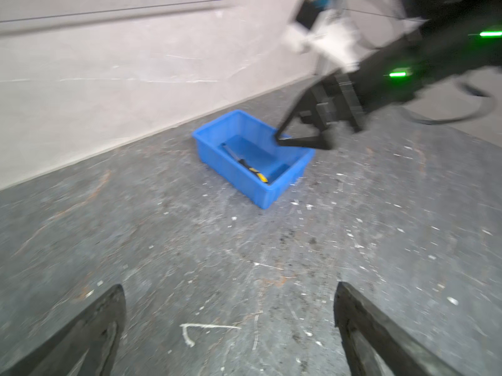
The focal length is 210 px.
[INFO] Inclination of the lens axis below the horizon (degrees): 46 degrees
